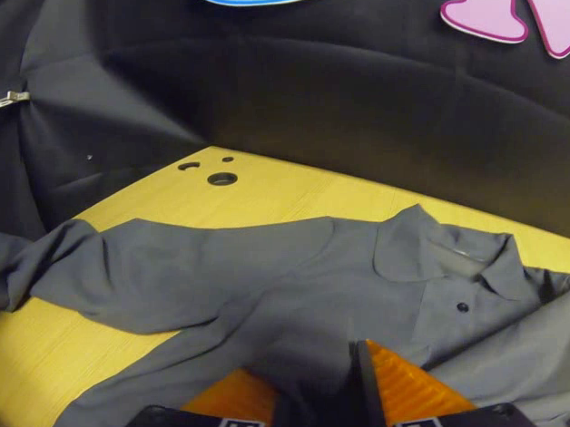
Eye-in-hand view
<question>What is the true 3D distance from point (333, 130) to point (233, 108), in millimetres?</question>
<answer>190 mm</answer>
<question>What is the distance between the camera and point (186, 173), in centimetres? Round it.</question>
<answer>53 cm</answer>
